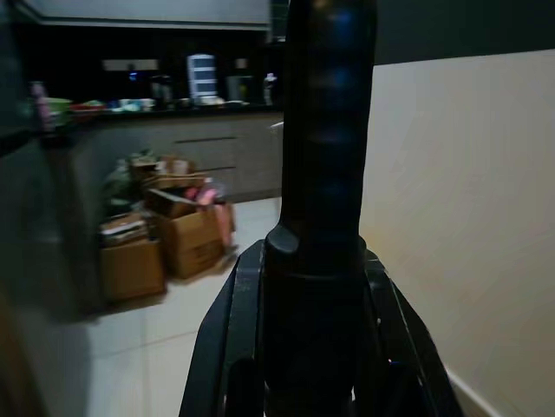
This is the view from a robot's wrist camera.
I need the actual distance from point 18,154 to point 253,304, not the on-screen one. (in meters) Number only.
1.077
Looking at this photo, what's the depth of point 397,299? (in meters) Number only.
0.077
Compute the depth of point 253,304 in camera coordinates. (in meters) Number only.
0.074
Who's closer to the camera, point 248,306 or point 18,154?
point 248,306
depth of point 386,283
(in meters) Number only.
0.081
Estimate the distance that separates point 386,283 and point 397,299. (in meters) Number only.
0.005
